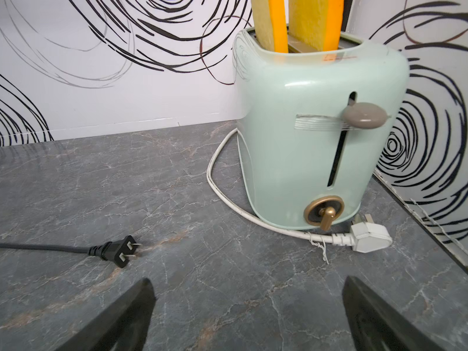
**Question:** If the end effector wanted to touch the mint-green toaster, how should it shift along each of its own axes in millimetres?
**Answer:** right by 46 millimeters, up by 35 millimeters, forward by 80 millimeters

